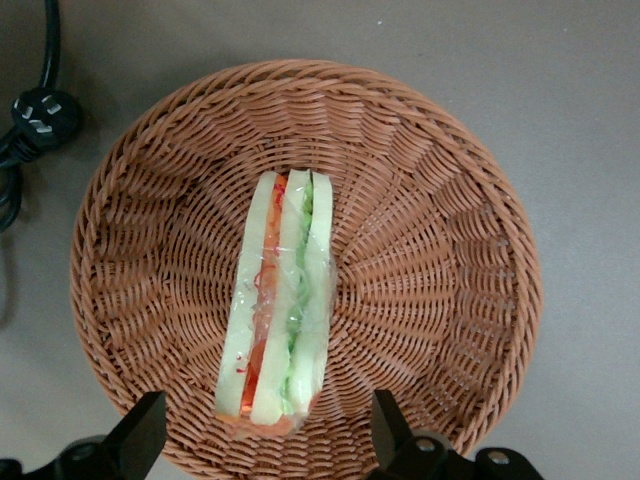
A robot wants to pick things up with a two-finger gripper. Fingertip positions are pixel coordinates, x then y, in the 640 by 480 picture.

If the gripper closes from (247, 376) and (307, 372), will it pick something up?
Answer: No

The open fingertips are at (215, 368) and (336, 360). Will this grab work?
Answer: Yes

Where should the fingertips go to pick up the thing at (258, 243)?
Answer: [[211, 352], [343, 370]]

